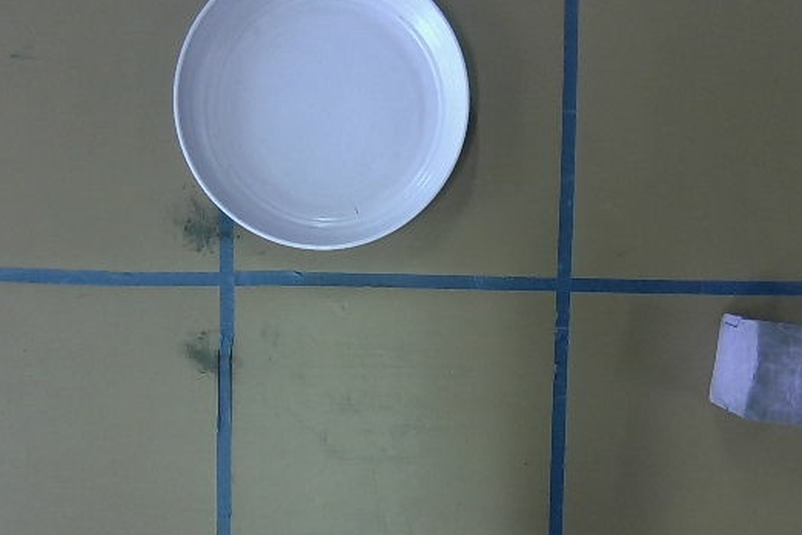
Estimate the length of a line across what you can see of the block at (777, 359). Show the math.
Actual size ≈ 6.2 cm
Edge pixels: (768, 421), (783, 324)
Apparent size = √((783 - 768)² + (421 - 324)²) = 98 px
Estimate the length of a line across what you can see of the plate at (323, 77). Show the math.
Actual size ≈ 19.8 cm
Edge pixels: (174, 99), (469, 99)
Apparent size = 469 - 174 = 295 px
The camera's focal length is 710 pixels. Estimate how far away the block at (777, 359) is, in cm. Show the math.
Distance from the camera = focal length · actual size / apparent size = 710 · 6.2 / 98 = 44.9 cm
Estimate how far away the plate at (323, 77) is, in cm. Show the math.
Distance from the camera = focal length · actual size / apparent size = 710 · 19.8 / 295 = 47.7 cm
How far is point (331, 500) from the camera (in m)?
0.512
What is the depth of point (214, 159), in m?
0.489
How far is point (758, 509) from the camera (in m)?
0.509
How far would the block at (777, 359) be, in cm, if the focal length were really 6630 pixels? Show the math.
Distance from the camera = focal length · actual size / apparent size = 6630 · 6.2 / 98 = 419.4 cm
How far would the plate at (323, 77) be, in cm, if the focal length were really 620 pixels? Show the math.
Distance from the camera = focal length · actual size / apparent size = 620 · 19.8 / 295 = 41.6 cm
